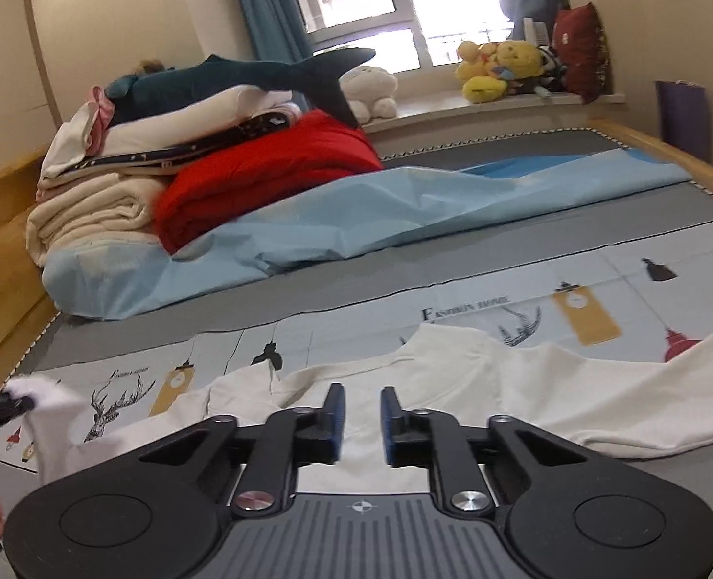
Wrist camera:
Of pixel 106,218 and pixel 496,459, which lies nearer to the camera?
The closer one is pixel 496,459.

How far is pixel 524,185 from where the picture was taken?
Roughly 0.745 meters.

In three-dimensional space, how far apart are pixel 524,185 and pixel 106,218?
Straight line: 1.092 meters.

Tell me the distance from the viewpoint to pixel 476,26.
The depth is 1.590 meters.

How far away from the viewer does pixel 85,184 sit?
It's roughly 0.825 meters from the lens.

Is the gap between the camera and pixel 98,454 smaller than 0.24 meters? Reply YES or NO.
NO

